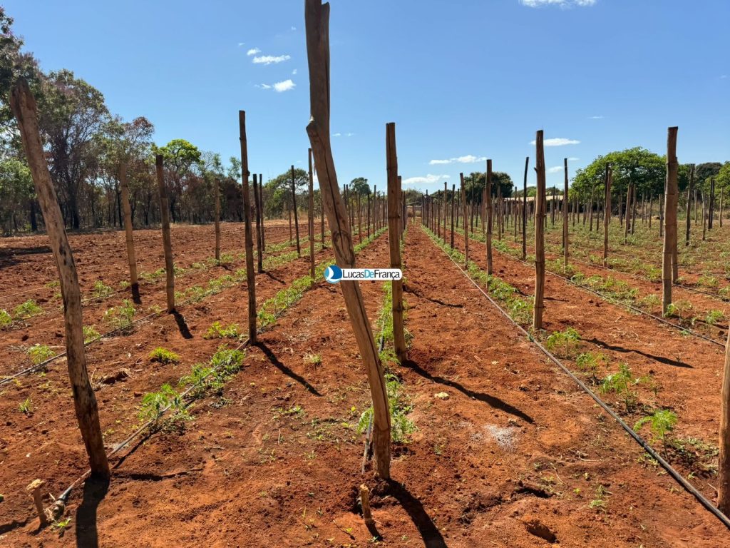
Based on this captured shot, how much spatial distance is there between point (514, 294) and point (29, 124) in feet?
25.8

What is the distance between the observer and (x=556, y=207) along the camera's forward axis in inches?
1725

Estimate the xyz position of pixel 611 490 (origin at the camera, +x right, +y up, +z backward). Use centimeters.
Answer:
(165, -145, -288)

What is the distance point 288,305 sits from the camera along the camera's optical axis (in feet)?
26.7

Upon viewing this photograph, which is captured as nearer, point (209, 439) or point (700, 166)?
point (209, 439)

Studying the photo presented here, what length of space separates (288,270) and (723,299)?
9938 mm

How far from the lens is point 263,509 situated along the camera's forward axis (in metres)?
2.74

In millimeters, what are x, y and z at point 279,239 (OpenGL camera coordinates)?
(-4996, 2028, -25250)

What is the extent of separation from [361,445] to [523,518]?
1317mm

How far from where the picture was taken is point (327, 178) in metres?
2.47

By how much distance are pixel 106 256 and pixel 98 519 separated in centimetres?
1551

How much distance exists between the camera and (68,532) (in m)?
2.61

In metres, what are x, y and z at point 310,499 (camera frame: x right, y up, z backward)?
(-0.36, -1.49, -2.85)

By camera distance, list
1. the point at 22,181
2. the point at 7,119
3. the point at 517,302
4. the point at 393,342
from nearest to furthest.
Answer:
the point at 393,342, the point at 517,302, the point at 7,119, the point at 22,181

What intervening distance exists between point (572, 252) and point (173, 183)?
3813cm

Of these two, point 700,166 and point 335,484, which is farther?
point 700,166

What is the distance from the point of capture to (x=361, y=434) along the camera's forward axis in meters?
3.64

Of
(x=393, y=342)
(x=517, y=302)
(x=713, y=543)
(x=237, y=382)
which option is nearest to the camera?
(x=713, y=543)

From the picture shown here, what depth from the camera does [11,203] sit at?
3400 cm

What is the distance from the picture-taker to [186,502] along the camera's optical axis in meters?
2.86

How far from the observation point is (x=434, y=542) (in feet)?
8.09

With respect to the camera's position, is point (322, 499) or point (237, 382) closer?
point (322, 499)

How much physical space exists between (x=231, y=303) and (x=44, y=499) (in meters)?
5.68
